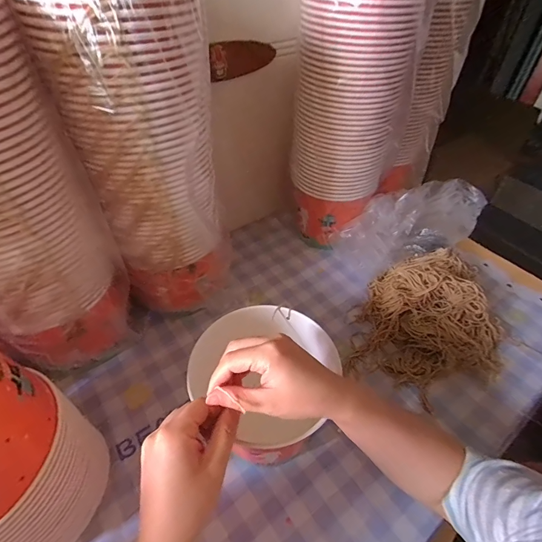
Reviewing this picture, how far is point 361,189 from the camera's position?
0.600 metres

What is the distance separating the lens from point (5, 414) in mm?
265

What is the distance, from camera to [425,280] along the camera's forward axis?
0.545 m

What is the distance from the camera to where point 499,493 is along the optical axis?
0.982 ft

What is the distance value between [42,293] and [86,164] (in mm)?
146

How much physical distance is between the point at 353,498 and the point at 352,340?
0.720 ft

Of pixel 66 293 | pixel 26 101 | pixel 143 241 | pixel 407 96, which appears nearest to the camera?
pixel 26 101

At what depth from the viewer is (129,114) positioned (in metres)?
0.317

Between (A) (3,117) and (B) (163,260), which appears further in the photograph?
(B) (163,260)

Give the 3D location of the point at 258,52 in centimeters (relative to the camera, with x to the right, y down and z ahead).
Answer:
(-1.9, -32.9, 50.3)

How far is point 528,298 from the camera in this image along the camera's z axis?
0.641m

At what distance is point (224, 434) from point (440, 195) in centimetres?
59.2

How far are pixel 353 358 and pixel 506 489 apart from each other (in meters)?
0.247

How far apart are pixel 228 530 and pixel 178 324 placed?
29.9 cm

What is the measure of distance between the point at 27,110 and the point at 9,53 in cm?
4.3

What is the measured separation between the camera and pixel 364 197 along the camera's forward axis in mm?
614

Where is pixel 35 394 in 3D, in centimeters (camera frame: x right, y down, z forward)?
(-21.1, 11.1, 30.6)

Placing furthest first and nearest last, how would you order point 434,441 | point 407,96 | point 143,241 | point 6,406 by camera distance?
point 407,96 > point 143,241 > point 434,441 > point 6,406

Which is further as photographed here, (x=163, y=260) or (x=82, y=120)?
(x=163, y=260)

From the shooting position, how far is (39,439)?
0.975ft

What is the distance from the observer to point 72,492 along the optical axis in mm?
369

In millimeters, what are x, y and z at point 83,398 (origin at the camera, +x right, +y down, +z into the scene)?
(-262, 179, 478)

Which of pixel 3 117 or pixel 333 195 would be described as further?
pixel 333 195
